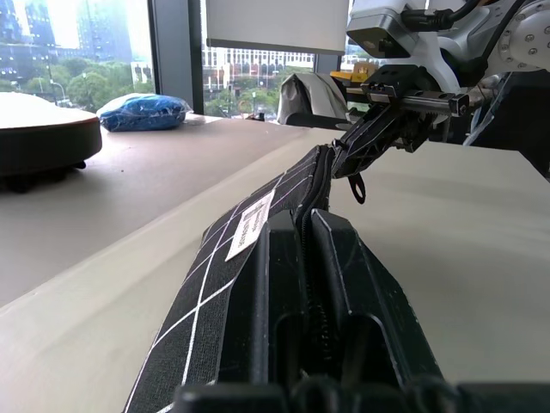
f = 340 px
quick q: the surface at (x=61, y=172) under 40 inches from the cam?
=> Yes.
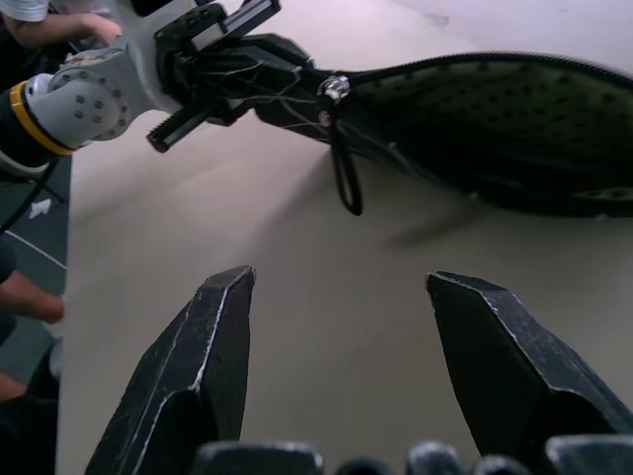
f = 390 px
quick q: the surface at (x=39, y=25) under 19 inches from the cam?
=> No.
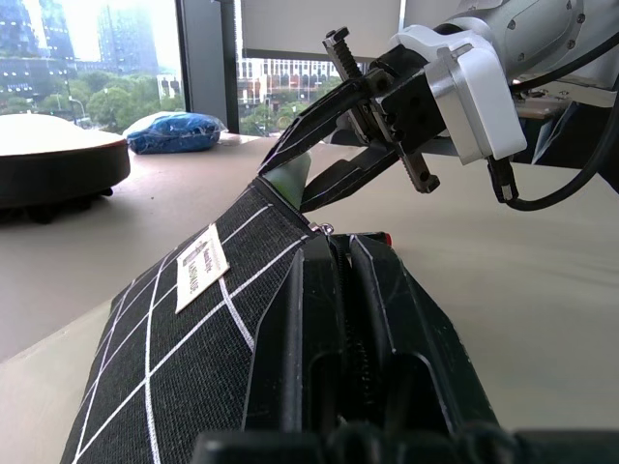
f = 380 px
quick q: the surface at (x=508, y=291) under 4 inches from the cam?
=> No.
